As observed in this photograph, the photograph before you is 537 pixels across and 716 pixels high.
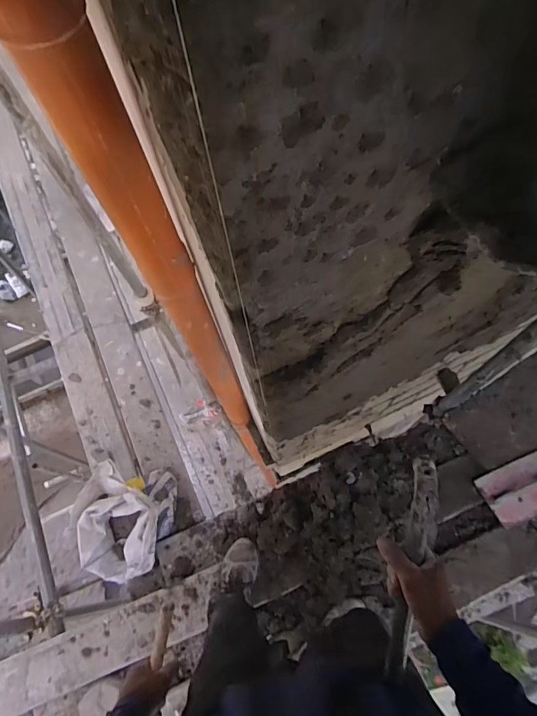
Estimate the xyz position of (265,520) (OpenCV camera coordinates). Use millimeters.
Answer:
(-9, 496, 1340)

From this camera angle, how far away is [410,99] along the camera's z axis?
0.401 m

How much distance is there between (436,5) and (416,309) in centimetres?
55.7

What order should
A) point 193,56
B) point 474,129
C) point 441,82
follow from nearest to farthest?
1. point 193,56
2. point 441,82
3. point 474,129

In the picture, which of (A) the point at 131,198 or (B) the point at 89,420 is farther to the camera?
(B) the point at 89,420

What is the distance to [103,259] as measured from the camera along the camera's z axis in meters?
1.853

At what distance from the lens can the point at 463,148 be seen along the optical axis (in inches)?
18.46

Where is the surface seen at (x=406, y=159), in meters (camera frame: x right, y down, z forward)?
(0.148, -0.213, 0.472)

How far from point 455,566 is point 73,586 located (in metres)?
1.209

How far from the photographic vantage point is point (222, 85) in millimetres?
321

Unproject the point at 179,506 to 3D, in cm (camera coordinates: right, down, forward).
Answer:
(-29.5, 49.5, 146.5)

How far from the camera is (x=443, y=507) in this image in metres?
1.351

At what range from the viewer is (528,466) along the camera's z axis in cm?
121.3

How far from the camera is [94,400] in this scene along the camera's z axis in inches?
64.88

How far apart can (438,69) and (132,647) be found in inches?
57.15

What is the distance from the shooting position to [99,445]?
1.555 m

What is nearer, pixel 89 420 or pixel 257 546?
pixel 257 546

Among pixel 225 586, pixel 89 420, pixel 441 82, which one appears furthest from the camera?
pixel 89 420

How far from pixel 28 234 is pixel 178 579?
1.552 metres

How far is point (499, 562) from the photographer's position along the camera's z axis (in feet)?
4.139

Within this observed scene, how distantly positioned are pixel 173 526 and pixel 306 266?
1.129 m

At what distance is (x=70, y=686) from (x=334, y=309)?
1282mm

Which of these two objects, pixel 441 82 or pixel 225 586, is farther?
pixel 225 586
